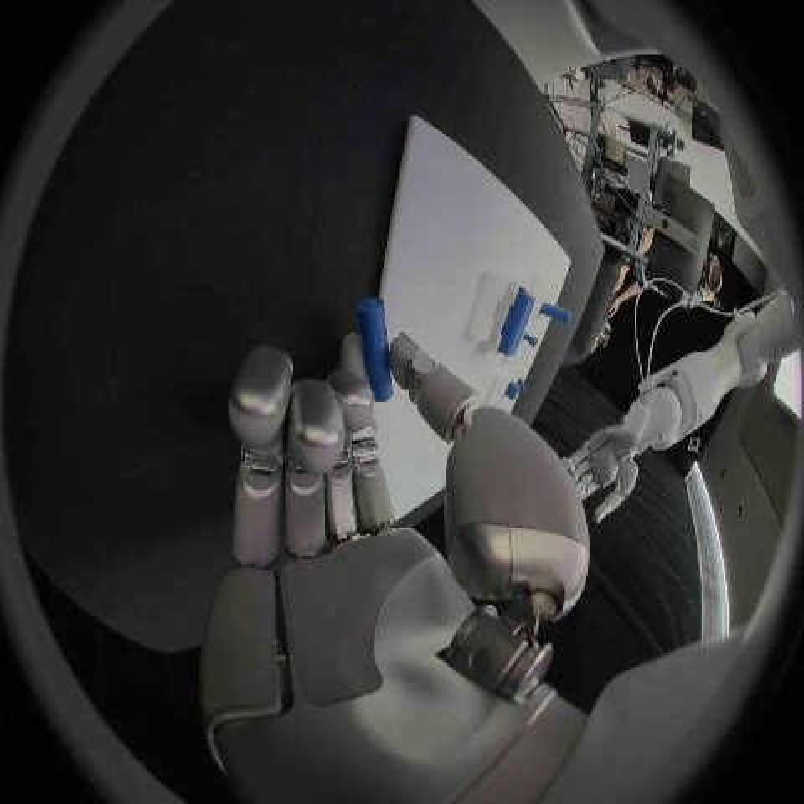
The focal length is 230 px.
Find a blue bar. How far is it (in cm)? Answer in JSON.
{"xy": [515, 325], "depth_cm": 21.0}
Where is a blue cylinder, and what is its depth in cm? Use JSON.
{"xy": [377, 377], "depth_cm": 13.5}
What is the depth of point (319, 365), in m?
0.141
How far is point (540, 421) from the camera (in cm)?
149.4
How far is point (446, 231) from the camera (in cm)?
13.7
